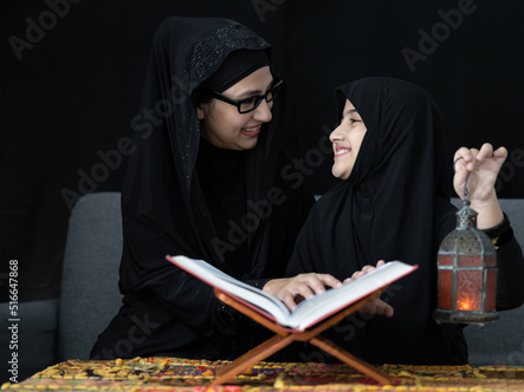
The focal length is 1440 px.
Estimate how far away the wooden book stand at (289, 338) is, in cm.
221.8
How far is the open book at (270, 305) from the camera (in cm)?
221.4
